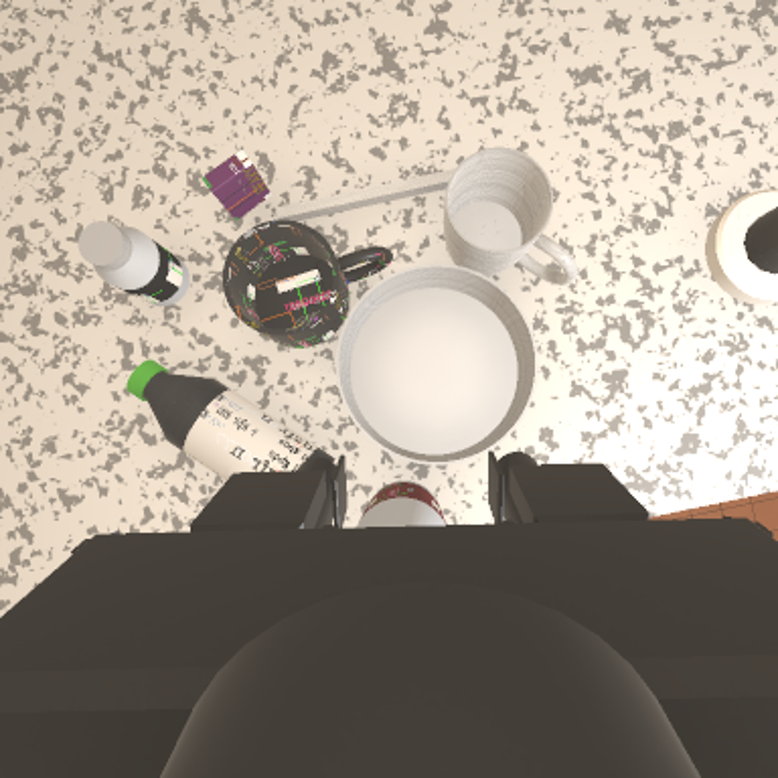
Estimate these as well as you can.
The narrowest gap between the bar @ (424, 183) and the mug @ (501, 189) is 1.6 centimetres.
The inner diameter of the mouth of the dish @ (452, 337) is 14.1 centimetres.
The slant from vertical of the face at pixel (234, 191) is 1 degree.
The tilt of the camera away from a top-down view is 4 degrees.
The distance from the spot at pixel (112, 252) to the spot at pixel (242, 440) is 15.2 centimetres.
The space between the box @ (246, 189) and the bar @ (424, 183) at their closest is 1.7 centimetres.
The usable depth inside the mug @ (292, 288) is 6.8 centimetres.
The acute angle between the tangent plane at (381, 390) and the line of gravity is 90 degrees.
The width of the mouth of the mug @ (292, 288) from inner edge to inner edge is 7.5 centimetres.
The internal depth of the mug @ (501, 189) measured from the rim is 8.1 centimetres.
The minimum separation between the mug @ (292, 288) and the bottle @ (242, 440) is 4.9 centimetres.
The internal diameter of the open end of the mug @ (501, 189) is 7.0 centimetres.
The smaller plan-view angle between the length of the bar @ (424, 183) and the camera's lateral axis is 12 degrees.
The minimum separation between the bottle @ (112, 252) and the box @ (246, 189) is 5.6 centimetres.
